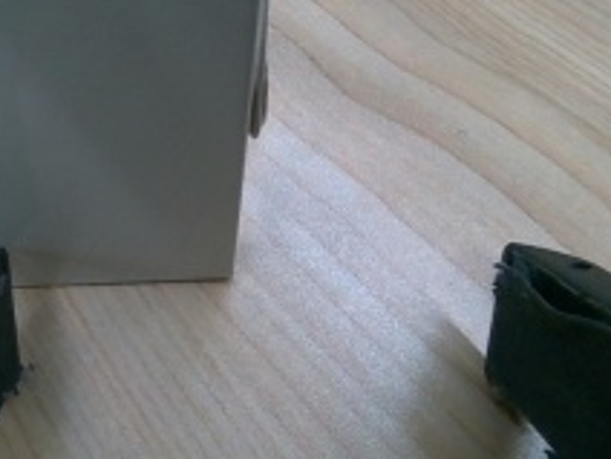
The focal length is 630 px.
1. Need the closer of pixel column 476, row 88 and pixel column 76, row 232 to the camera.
Pixel column 76, row 232, it seems.
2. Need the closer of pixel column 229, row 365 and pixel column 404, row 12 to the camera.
Pixel column 229, row 365, it seems.
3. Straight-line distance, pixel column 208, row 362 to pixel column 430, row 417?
About 1.4 inches.
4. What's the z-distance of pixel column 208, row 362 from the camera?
Roughly 4.0 inches.
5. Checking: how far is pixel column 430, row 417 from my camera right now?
Depth: 4.1 inches.
